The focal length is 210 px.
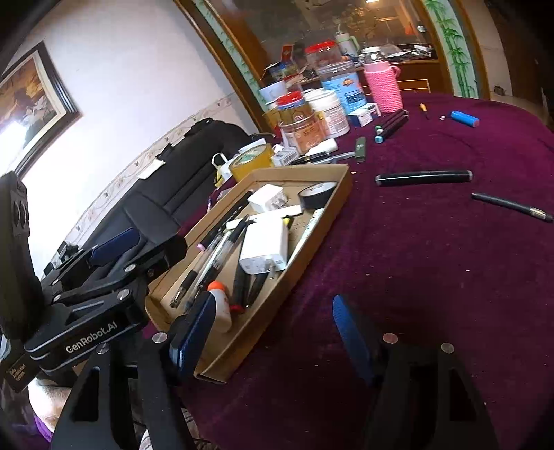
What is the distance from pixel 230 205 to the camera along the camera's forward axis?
1.243 ft

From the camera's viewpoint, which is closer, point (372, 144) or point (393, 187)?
point (393, 187)

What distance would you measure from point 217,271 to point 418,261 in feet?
0.784

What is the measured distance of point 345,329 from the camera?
91 millimetres

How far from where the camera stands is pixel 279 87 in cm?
43.7

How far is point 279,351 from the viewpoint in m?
0.176

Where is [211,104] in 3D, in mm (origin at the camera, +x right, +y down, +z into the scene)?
(-520, -1147, 1491)

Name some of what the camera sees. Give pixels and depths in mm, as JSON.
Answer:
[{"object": "purple tablecloth", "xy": [432, 259], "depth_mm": 162}]

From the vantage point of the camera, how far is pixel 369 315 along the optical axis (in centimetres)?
16.2

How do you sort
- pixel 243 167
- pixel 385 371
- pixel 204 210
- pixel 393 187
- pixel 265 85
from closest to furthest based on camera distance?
pixel 385 371
pixel 393 187
pixel 243 167
pixel 204 210
pixel 265 85

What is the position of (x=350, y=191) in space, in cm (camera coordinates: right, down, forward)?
(11.0, -6.8, 28.3)

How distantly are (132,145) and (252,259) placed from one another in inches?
57.69

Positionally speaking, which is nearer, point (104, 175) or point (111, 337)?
point (111, 337)

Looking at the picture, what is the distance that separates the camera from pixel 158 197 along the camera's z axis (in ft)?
3.605

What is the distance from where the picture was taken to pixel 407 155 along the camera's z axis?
11.06 inches

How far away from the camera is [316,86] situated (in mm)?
1083

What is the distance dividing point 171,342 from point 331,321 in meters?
0.143

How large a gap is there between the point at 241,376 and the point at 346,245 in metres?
0.174
